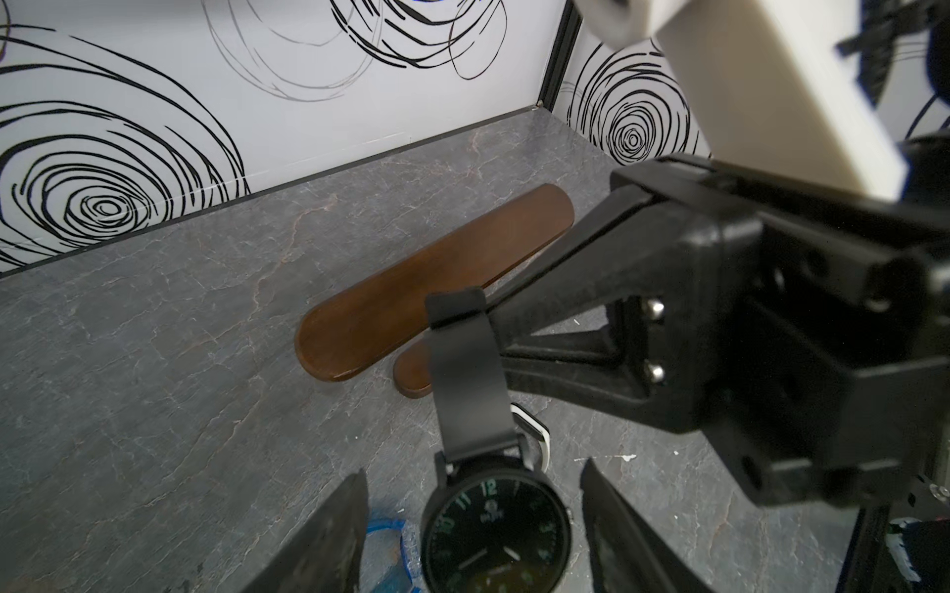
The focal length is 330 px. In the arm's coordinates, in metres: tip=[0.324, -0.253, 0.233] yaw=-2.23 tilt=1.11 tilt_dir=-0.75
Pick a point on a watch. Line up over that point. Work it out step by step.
Watch: pixel (496, 525)
Where the gripper would land: (472, 487)
Offset right in the image ≈ 0.003 m
Offset up in the image ≈ -0.009 m
Image right, in the arm's axes = (cos(yaw), sin(yaw)) = (cos(-2.23), sin(-2.23)) = (-0.612, -0.790)
Image up, in the arm's axes = (-sin(yaw), cos(yaw)) = (0.790, -0.612)
Move = offset right × image right + offset up × image up = 0.003 × (-0.612, -0.790) + (-0.009) × (0.790, -0.612) = (-0.009, 0.003) m
Goal = tip + move = (0.324, -0.253) + (-0.009, 0.003) = (0.315, -0.250) m
Length of the move = √((-0.009)² + 0.003²) = 0.009 m
Lined up before the move (within 0.02 m)? 0.009 < 0.02, so yes
